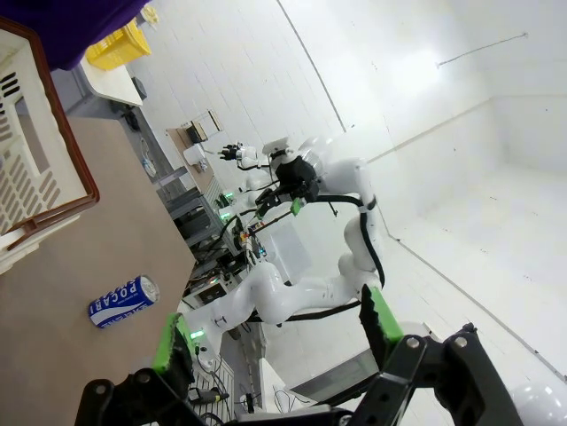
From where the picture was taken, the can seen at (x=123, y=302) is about 0.46 m away.
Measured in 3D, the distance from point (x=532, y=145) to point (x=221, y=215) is 4.72 m.
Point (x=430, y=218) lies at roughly 4.77 m from the camera.
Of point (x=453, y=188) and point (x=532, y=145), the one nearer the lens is point (x=532, y=145).
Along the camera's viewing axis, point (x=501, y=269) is 3.01 m out.
